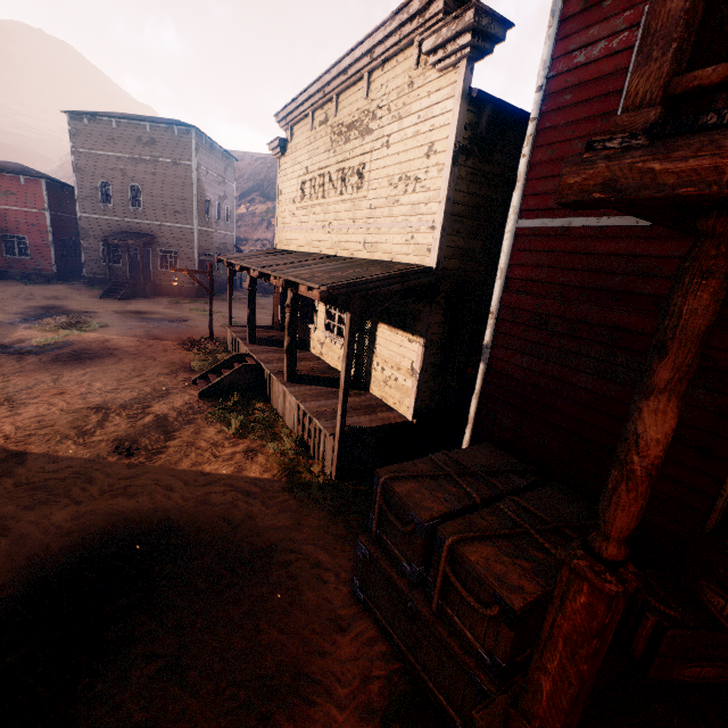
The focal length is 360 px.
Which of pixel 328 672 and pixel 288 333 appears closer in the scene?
pixel 328 672

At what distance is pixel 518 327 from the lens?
5676 mm

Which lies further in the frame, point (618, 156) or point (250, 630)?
point (250, 630)

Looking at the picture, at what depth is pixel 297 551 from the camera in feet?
17.9

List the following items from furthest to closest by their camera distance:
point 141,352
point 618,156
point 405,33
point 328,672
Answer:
point 141,352 → point 405,33 → point 328,672 → point 618,156

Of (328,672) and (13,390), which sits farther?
(13,390)

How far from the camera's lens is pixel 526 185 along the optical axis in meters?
5.43

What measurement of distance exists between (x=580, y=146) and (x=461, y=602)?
5580mm

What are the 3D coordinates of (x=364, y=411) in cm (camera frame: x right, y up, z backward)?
(1, -105, -811)

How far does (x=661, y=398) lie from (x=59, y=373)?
14014 millimetres

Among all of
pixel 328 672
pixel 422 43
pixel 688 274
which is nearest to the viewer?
pixel 688 274

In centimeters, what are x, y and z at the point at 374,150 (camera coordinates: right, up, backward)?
(25, 503, -858)

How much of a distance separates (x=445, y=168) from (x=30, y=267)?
102 ft

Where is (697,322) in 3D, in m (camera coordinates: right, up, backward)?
(1.61, 0.20, -1.75)

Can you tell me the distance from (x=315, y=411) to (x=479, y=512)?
15.0 feet

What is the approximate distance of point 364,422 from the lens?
7.58m

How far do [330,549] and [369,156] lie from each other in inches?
335

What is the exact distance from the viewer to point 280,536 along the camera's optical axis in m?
5.68

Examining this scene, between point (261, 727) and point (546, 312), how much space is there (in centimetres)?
578

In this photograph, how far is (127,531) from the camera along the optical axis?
546 centimetres

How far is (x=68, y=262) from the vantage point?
2791 centimetres

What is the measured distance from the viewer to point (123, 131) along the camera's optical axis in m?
23.7

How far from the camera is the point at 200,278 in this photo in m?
26.8
